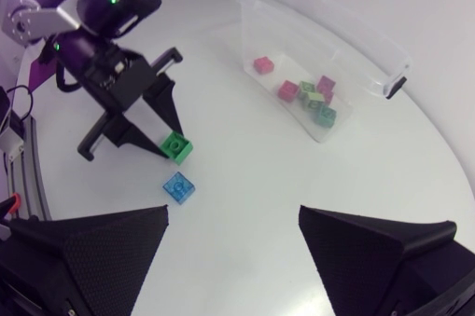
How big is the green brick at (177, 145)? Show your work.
Physical size ≈ 3.4 cm
Edge pixels: (168, 157), (184, 138)
Size in pixels = √((184 − 168)² + (157 − 138)²) = 25 px
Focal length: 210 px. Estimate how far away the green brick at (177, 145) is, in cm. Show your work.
Depth = focal length × physical size ÷ size in pixels = 210 × 3.4 ÷ 25 = 28.6 cm
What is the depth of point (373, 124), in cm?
38.8
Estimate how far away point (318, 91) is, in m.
0.280
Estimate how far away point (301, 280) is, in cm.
24.9
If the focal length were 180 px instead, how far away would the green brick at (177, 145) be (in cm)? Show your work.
Depth = focal length × physical size ÷ size in pixels = 180 × 3.4 ÷ 25 = 24.5 cm
